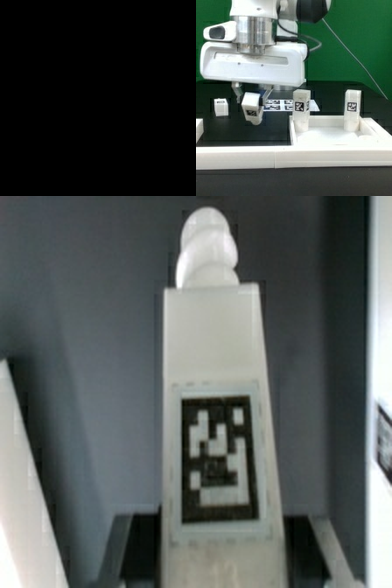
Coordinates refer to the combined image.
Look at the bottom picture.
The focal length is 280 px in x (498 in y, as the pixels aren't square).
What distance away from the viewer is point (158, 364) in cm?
14.8

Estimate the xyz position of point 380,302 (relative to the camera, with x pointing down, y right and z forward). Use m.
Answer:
(-0.024, 0.087, 0.133)

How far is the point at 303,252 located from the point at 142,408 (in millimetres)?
94

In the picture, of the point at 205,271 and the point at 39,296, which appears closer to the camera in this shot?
the point at 205,271

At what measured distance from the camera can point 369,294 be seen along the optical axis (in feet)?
0.444

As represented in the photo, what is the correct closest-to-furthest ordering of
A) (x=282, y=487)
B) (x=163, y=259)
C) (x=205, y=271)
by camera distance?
1. (x=205, y=271)
2. (x=163, y=259)
3. (x=282, y=487)

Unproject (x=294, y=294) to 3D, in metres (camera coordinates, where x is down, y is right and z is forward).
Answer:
(-0.026, 0.047, 0.137)

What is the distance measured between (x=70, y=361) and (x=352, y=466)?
15.8 cm

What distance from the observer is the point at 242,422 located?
7.4 centimetres

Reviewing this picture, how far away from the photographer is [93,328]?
0.147m

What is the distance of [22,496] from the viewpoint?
0.502 feet

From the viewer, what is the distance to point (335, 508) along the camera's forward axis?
0.160 m

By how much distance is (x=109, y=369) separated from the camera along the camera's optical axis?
151mm

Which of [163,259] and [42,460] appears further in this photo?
[42,460]

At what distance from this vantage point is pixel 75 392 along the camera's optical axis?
0.508 feet

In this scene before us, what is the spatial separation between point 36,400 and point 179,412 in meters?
0.119

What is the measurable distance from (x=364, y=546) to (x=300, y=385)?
0.237 feet
